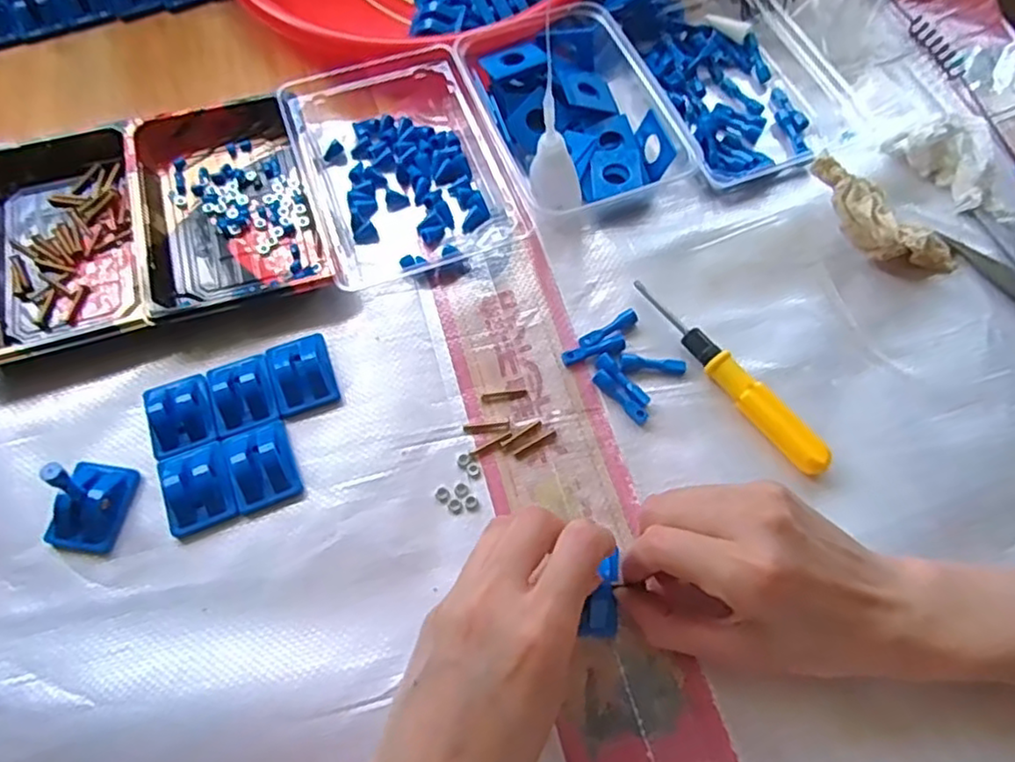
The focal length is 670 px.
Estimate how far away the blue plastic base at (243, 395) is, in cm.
37.2
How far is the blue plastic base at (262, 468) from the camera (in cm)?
35.8
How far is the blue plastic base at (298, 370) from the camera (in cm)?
38.2
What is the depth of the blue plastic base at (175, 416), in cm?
36.7
